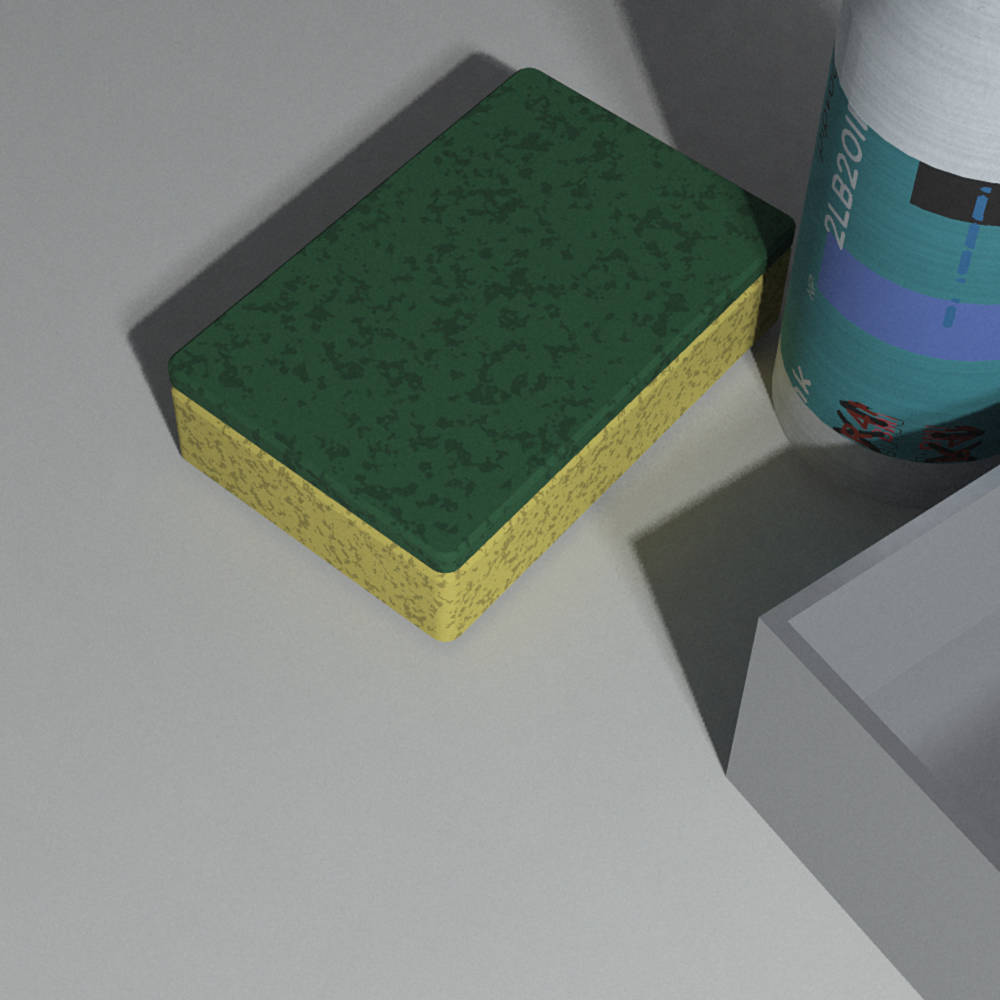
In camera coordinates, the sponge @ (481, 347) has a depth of 17 inches.
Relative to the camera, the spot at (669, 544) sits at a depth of 17 inches.
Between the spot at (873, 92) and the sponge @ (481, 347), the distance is 4 inches.
